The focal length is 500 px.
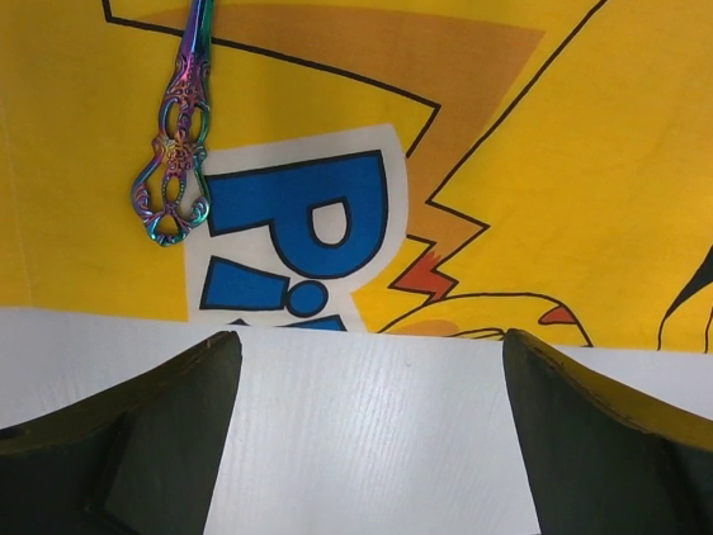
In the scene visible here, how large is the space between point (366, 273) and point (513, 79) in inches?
3.54

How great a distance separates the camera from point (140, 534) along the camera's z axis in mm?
86

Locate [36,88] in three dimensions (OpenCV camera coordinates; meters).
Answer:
(-0.093, -0.052, 0.146)

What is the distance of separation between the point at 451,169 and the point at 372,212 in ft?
0.110

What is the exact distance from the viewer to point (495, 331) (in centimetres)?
23.3

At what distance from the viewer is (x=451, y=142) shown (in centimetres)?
17.9

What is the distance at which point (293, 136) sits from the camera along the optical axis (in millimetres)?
168

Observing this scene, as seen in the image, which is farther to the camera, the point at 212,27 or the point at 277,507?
the point at 277,507

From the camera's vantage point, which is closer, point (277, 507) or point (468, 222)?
point (468, 222)

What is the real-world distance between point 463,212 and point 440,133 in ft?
0.113

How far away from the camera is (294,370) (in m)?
0.224

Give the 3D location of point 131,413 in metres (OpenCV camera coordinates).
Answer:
(-0.039, 0.025, 0.085)

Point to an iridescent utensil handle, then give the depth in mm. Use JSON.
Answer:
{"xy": [176, 165], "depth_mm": 165}

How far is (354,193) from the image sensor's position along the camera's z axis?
0.601 ft

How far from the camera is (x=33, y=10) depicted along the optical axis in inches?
5.38

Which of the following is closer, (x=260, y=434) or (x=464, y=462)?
(x=260, y=434)

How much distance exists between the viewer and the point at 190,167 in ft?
0.547

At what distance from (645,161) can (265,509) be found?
0.257 metres
